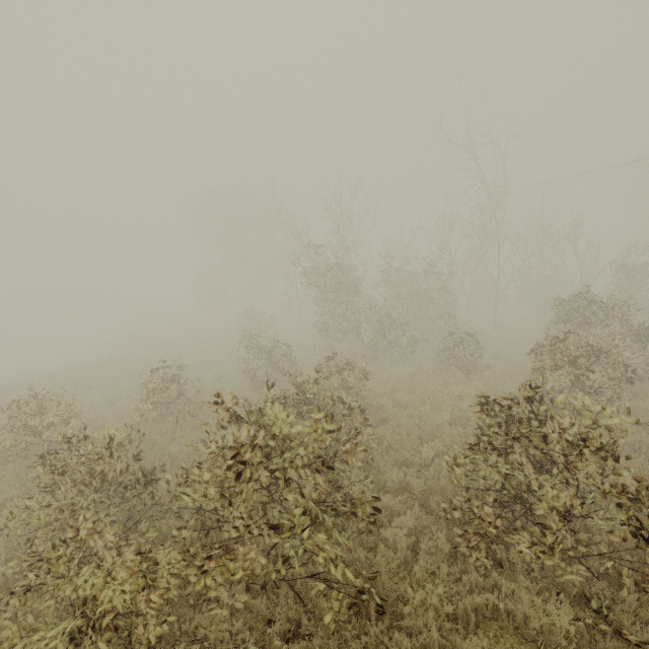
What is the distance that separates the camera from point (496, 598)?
4.37 metres

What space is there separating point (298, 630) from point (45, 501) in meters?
4.14

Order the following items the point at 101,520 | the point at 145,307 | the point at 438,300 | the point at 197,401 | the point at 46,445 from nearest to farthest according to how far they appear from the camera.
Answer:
1. the point at 101,520
2. the point at 46,445
3. the point at 197,401
4. the point at 438,300
5. the point at 145,307

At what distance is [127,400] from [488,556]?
1254cm

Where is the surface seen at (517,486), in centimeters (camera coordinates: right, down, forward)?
(278, 232, 466)

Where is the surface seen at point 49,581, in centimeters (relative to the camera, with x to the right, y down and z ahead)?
(-273, 255, 321)

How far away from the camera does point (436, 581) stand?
168 inches

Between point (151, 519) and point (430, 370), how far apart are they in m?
11.5

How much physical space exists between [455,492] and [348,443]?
145 inches

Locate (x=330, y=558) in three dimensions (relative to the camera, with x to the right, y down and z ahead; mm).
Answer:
(68, 2866, 3979)

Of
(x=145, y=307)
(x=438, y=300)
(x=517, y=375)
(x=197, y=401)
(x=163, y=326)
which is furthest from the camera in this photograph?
(x=145, y=307)

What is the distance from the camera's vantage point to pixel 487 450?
16.5ft

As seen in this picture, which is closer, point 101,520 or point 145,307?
point 101,520

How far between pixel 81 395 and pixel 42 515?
10812 millimetres

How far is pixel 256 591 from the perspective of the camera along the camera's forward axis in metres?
4.99

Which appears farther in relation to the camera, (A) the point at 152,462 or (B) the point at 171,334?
(B) the point at 171,334

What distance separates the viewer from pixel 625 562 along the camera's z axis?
4695 millimetres

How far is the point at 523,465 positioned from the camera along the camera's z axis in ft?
15.4

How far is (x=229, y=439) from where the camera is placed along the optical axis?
4.01m

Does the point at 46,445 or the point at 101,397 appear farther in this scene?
the point at 101,397

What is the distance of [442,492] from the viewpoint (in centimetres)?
637

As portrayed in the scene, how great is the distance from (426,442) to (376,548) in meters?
3.72

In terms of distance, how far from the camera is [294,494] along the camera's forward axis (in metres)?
3.98
